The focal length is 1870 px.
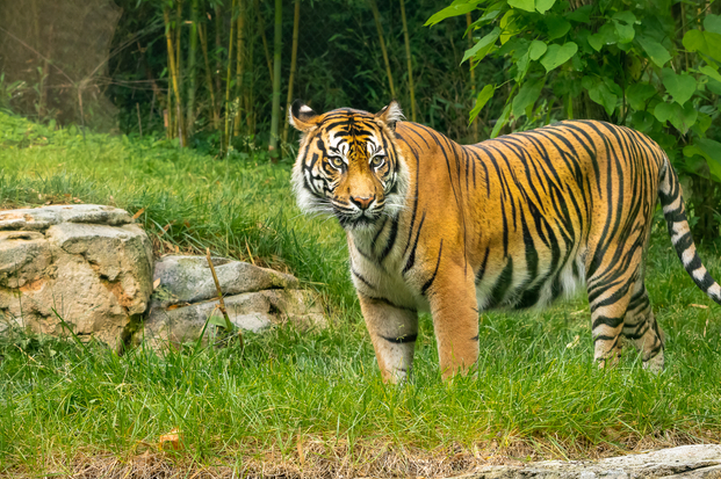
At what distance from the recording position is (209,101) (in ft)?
66.3

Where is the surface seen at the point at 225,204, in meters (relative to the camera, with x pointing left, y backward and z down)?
(0.79, -10.98, -0.20)

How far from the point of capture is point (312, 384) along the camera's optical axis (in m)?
6.57

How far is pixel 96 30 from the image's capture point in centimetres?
2214

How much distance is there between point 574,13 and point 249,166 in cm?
852

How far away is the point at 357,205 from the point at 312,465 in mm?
1113

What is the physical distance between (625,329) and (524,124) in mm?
5015

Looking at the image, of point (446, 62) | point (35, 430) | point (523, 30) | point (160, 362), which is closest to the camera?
point (35, 430)

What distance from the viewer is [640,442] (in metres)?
6.31

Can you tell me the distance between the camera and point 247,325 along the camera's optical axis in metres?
9.14

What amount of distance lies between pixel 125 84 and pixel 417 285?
1535cm

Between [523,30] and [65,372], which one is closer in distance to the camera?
[65,372]

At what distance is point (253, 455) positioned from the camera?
238 inches

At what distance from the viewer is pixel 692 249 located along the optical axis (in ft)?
26.8

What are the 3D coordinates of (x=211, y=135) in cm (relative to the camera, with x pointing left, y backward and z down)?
(158, -1976, -111)

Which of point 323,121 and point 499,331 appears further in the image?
point 499,331

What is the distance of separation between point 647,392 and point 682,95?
2.35m

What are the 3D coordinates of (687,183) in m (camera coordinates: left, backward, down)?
(-2.32, -13.27, -0.40)

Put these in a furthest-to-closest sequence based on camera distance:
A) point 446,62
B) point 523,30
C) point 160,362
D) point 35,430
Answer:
point 446,62
point 523,30
point 160,362
point 35,430

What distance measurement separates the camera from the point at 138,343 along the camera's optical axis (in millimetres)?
8917

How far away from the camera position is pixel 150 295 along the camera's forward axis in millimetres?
9319

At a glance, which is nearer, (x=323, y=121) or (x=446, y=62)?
(x=323, y=121)

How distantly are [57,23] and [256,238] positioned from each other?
12271 millimetres
